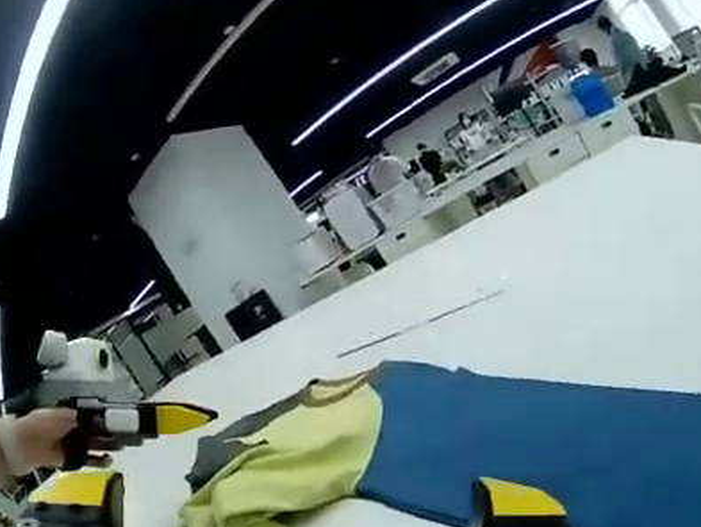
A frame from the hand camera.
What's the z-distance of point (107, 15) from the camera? The depth is 156.2 cm.
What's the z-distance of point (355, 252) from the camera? The depth is 266.1 cm.
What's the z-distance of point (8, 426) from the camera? The depth is 22.4 cm.
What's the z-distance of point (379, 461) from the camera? The depth is 25.2 cm.
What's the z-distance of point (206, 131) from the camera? The depth is 331.9 cm.
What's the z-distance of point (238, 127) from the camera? The depth is 371.8 cm.
